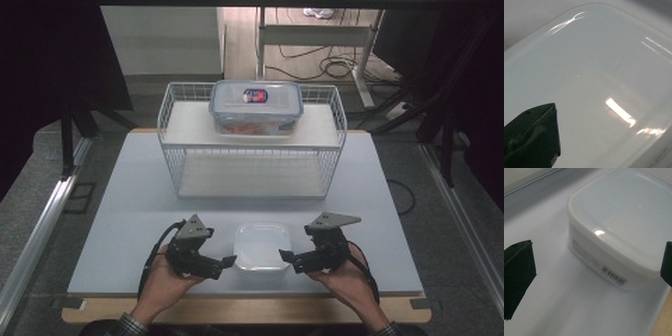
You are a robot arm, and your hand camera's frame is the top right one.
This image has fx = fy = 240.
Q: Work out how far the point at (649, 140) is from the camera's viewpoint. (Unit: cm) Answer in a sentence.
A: The range from the camera to the point at (649, 140) is 16.8 cm.
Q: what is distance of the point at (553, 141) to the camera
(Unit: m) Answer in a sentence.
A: The point at (553, 141) lies at roughly 0.084 m from the camera.
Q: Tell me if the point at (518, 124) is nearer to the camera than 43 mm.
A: no
